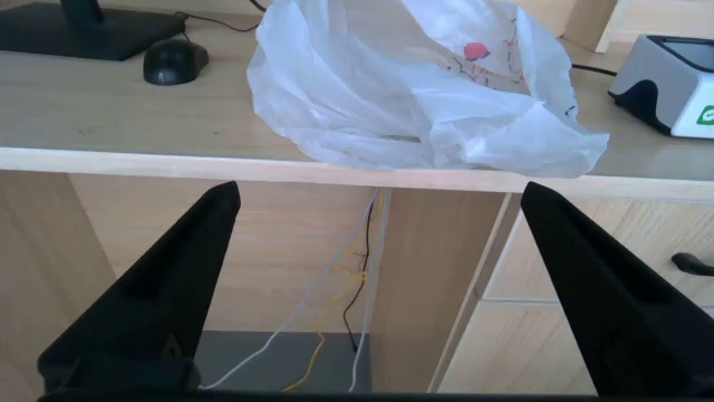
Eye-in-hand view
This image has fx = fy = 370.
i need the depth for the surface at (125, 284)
8.0 cm.
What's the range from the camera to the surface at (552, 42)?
33.8 cm.
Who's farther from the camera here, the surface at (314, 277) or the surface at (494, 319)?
The surface at (314, 277).
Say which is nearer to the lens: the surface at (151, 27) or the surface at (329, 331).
The surface at (151, 27).
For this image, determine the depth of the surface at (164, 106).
32.4 cm.
